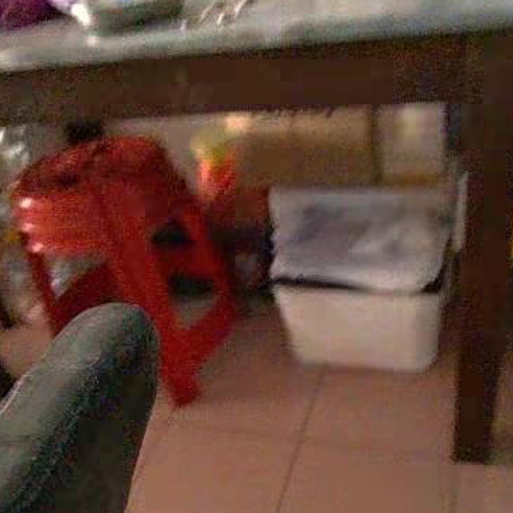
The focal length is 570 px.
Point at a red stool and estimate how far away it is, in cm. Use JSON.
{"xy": [92, 200], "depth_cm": 92.9}
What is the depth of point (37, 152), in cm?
124.5
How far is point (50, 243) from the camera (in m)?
0.977
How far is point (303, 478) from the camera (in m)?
0.992
